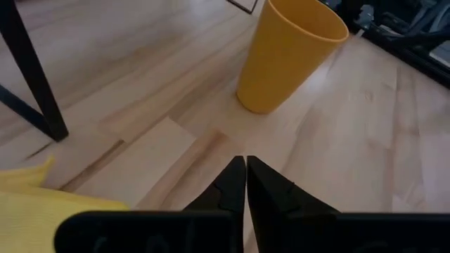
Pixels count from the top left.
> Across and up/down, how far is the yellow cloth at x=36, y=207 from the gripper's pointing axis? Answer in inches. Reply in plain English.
The in-plane displacement from the gripper axis to the yellow cloth at x=36, y=207 amounts to 5.3in to the left and 1.7in down.
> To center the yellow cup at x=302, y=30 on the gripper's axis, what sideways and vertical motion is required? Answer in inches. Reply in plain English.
In the end effector's frame, pointing the fingers straight at the yellow cup at x=302, y=30 calls for a shift of 2.1in to the right and 2.7in up.
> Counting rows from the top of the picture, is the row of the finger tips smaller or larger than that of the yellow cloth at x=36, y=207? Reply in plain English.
The row number is smaller for the finger tips.
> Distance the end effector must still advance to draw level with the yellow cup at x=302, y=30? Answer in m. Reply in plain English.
The forward distance from the fingertips along the gripper's pointing direction to the yellow cup at x=302, y=30 is 0.110m.
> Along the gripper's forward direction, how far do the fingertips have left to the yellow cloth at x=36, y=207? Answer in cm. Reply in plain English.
For the fingertips to be even with the yellow cloth at x=36, y=207, the arm must advance 2.4cm.
